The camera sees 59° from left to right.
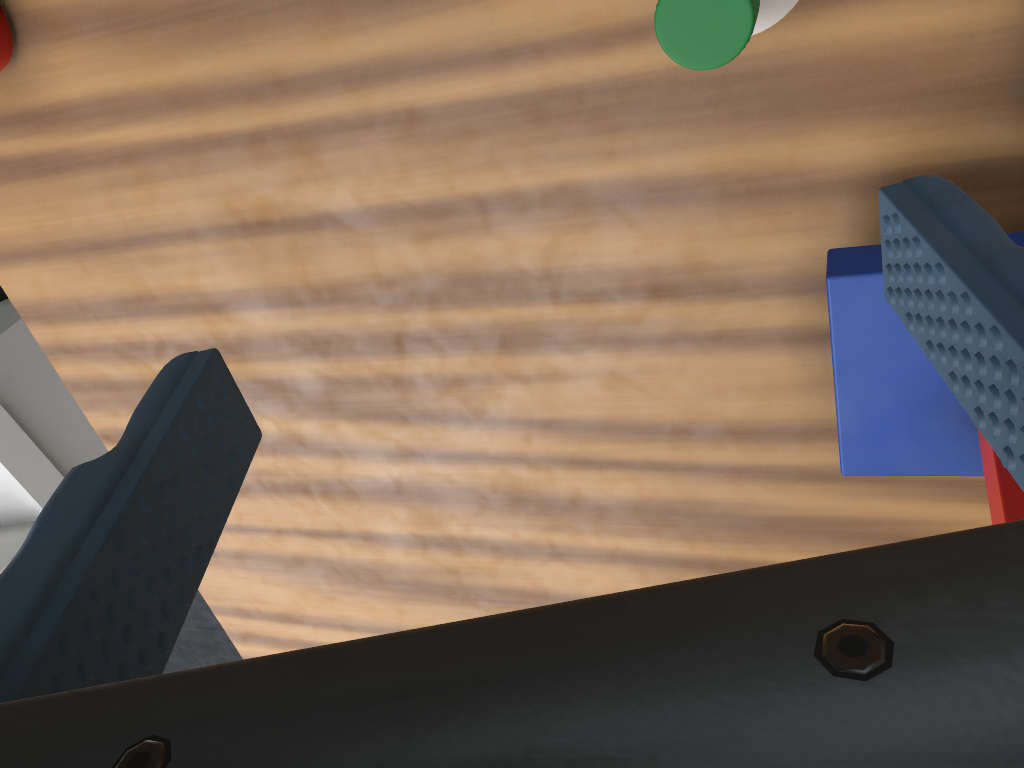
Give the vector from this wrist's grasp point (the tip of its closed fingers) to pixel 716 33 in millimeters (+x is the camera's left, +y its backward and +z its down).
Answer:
(-56, -117, -95)

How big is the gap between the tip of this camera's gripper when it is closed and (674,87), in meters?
0.351

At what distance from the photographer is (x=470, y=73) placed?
0.491 meters

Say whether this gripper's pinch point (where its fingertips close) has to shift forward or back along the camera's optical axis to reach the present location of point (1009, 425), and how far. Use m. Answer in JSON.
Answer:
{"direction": "back", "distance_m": 0.047}

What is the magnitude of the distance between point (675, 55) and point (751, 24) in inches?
0.94

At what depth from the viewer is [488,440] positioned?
25.80 inches

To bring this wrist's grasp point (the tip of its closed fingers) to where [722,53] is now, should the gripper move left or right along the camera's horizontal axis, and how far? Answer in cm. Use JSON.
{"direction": "right", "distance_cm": 5.9}

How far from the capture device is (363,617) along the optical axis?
0.843 meters

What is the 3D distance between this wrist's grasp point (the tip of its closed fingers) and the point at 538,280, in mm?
410

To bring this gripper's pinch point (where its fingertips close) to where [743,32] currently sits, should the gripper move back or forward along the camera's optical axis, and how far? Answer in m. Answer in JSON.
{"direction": "forward", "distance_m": 0.115}

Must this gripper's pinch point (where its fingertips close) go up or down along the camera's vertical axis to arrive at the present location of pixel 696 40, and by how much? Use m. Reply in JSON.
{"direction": "up", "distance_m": 0.094}

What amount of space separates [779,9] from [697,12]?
70mm

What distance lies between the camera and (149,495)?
0.125 metres

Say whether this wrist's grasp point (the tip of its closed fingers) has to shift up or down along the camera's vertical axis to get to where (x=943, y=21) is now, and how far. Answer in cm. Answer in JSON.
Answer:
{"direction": "up", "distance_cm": 15.5}

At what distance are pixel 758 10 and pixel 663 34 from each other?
0.106ft

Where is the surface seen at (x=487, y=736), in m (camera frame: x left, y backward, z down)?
(0.002, -0.059, 0.023)

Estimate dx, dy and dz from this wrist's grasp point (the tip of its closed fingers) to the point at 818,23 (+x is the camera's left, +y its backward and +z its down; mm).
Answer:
(-140, -273, -160)

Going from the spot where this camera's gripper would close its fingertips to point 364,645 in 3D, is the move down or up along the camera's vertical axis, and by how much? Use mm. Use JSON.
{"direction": "down", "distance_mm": 31}

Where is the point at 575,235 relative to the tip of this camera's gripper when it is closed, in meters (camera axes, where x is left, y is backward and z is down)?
(-0.033, -0.380, -0.077)

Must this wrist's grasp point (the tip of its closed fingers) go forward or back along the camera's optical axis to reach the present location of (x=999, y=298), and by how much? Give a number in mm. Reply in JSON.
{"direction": "back", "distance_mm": 46}
